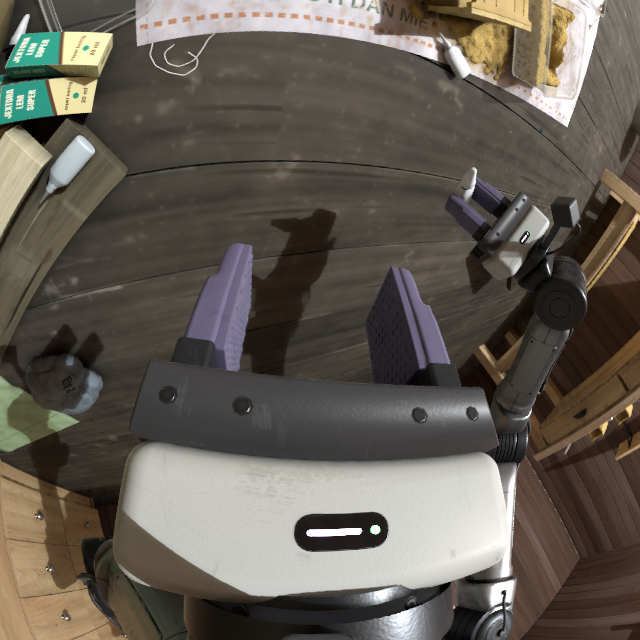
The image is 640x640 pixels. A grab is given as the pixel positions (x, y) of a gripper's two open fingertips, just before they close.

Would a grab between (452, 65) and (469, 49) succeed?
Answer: No

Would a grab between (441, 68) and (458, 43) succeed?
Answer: Yes

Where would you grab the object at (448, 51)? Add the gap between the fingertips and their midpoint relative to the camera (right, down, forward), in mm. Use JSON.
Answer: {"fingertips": [[440, 61], [458, 46]], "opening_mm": 50, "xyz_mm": [192, -394, 264]}

